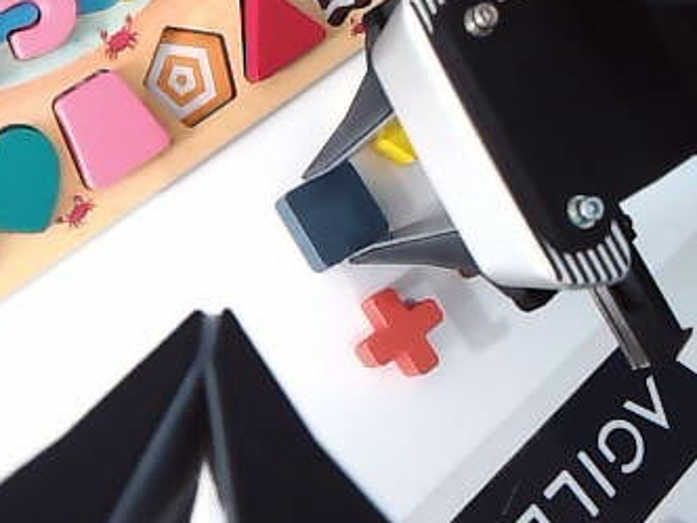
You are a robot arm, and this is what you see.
<question>Looking down the gripper's axis, how far ahead of the tips is the cube near <328, 217>? In cm, please.</question>
<answer>19.9</answer>
<question>left/right distance from the fingertips to the cube near <328, 217>
In cm, please.</question>
<answer>right: 2.3</answer>
